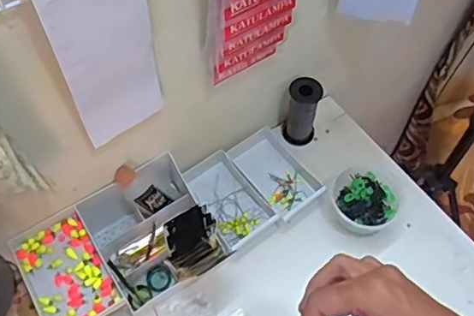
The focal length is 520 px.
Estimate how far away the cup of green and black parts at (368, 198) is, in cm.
74.8
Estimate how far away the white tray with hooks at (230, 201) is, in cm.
77.1
